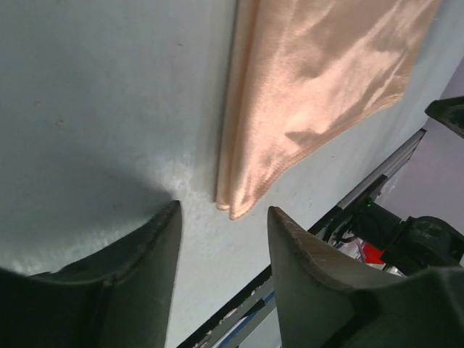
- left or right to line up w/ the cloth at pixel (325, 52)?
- Right.
